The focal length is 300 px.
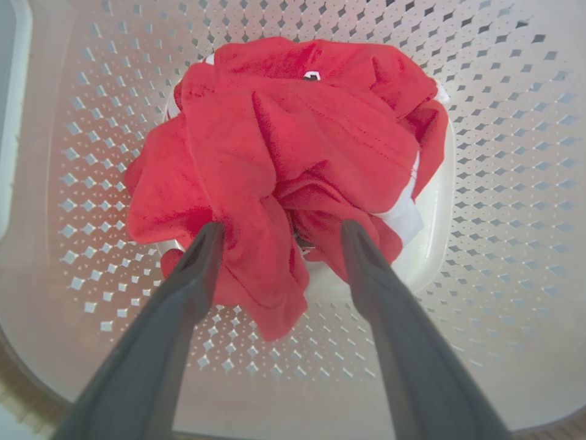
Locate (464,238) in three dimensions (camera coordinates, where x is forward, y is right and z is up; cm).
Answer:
(25.8, 14.7, -1.6)

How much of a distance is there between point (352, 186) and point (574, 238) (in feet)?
0.48

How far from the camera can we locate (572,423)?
5.20 inches

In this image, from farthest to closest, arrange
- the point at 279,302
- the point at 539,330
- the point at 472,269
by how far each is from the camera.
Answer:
the point at 472,269 → the point at 539,330 → the point at 279,302

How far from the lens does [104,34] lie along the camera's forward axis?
5.81 inches

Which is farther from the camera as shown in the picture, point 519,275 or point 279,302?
point 519,275

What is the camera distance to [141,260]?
18.7cm

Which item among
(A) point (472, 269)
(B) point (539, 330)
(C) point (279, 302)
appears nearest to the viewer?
(C) point (279, 302)

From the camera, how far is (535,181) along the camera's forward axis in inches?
8.13

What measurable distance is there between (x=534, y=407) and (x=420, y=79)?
20.9 cm

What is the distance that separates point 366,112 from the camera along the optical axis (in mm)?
162

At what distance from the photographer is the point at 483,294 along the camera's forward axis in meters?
0.23

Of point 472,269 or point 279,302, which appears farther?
point 472,269

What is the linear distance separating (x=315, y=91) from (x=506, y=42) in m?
0.13

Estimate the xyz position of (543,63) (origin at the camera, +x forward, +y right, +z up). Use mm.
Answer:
(179, 156, 97)

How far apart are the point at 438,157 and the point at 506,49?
0.283 feet

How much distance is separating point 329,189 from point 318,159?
0.02 m

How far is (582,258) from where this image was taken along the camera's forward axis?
0.17 meters

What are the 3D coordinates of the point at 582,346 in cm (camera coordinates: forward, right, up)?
(15.6, 15.4, -6.8)

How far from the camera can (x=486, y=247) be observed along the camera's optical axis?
0.24 m

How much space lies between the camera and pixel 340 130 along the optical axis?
0.523 feet

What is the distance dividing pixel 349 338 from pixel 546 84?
21.1 centimetres
